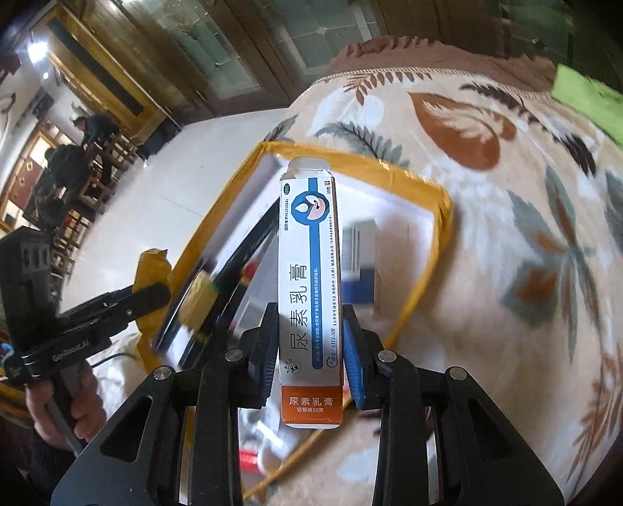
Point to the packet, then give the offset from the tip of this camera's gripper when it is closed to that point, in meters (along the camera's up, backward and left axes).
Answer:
[152, 273], offset (0.023, -0.028, 0.123)

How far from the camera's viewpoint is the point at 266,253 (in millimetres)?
202

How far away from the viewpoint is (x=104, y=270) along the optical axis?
1574 mm

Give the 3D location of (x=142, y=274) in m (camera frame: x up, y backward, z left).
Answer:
(-0.015, -0.154, 0.130)

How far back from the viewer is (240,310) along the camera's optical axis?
0.184 metres

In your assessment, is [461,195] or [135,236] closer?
[461,195]

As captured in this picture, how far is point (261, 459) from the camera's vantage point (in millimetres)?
144

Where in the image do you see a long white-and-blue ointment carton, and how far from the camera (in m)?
[310,273], 0.112 m

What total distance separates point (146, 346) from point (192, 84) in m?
1.916

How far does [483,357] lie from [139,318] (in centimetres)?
26.9

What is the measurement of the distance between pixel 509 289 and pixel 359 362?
15.9 cm

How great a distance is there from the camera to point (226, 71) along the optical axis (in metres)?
1.102

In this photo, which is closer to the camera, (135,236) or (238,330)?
(238,330)

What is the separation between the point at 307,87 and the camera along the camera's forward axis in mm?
1022

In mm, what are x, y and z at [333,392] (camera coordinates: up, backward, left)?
(-63, -96, -11)

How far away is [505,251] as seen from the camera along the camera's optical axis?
0.503ft

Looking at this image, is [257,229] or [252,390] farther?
[257,229]

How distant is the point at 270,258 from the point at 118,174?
3.739 m

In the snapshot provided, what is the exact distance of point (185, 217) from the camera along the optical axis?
1.182 m
